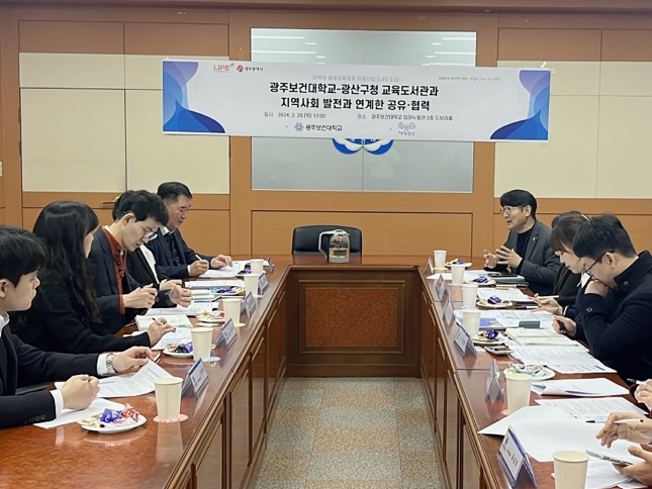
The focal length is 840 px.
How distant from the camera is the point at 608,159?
689cm

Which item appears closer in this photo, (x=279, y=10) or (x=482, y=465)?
(x=482, y=465)

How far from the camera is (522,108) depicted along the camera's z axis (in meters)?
6.80

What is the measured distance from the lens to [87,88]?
6913 millimetres

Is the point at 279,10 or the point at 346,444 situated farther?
the point at 279,10

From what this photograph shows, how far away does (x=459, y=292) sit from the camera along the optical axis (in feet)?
14.5

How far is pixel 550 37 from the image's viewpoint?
6781 millimetres

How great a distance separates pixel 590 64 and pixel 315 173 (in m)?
2.42

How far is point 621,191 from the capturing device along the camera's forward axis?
6.92 metres

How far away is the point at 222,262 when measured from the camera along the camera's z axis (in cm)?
547

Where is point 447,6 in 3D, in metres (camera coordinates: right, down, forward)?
(0.96, -1.88, 6.60)

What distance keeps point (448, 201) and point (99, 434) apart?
515 cm

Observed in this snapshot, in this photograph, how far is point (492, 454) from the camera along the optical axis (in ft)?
6.57

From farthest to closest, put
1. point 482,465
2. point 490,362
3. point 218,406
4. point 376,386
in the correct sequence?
point 376,386 > point 490,362 > point 218,406 > point 482,465

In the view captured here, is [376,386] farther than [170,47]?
No

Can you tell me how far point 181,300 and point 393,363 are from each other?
6.20ft

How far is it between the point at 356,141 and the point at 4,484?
541 centimetres

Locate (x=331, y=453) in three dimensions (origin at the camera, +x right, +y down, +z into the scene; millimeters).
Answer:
(27, 1012, 4106)

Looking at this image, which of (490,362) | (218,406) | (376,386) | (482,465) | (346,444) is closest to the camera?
(482,465)

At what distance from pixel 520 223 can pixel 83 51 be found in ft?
12.6

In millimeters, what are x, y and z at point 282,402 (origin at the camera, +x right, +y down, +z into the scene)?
(-250, 918, 4924)

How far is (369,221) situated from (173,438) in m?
5.02

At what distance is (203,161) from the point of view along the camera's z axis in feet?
22.8
